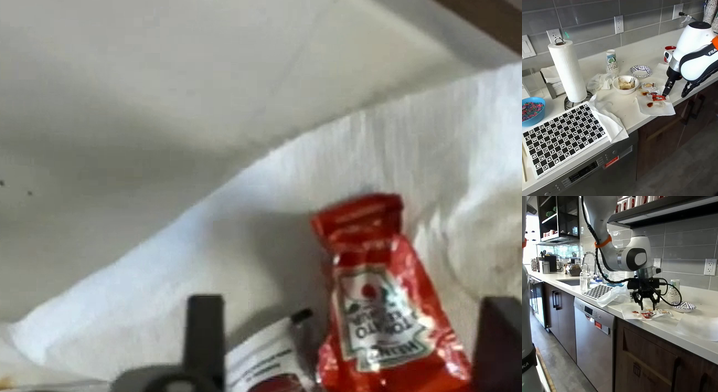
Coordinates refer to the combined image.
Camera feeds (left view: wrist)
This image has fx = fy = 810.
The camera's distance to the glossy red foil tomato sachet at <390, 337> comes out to 21 centimetres.
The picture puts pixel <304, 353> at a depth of 22 centimetres.
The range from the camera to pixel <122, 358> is 22 centimetres.
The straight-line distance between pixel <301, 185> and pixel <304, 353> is 5 centimetres.
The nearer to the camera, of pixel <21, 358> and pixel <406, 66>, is pixel <406, 66>.
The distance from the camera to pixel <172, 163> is 20 centimetres.
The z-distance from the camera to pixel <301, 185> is 20 centimetres.
